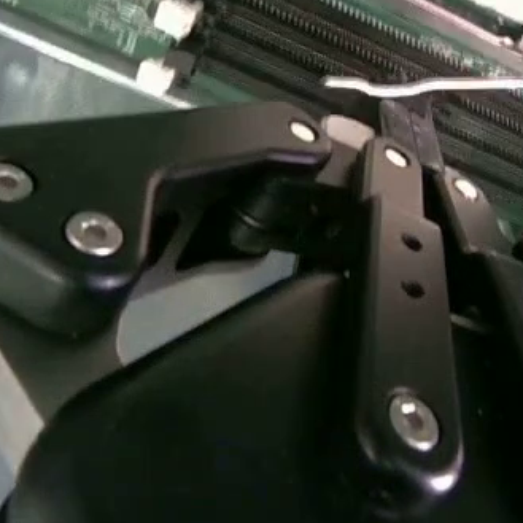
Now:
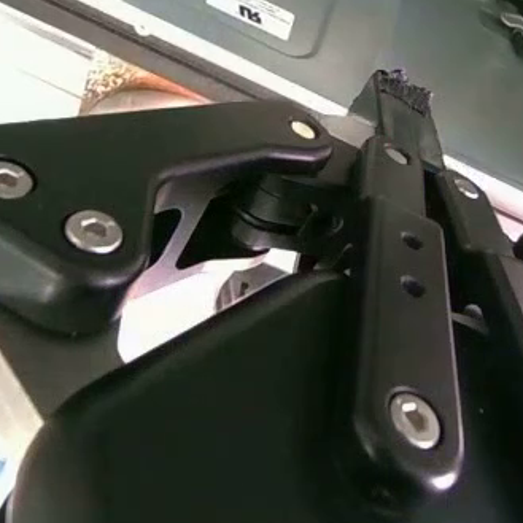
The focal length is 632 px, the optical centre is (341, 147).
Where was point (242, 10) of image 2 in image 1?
hidden
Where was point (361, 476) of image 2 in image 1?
on the gripper
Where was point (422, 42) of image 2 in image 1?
hidden
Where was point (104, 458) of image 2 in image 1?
on the gripper
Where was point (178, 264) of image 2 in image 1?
on the gripper
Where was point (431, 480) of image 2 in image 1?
on the gripper
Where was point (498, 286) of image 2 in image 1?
on the gripper
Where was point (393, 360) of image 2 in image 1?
on the gripper
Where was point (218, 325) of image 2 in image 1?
on the gripper
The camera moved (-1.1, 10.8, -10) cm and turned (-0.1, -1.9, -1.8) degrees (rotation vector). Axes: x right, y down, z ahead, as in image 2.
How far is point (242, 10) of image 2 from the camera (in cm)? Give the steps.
Match in image 1: hidden, so can't triangulate
Depth ≈ 21.7 cm
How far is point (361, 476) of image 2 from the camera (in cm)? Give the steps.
Match in image 1: it moves with the camera, so can't triangulate
Depth ≈ 6.1 cm
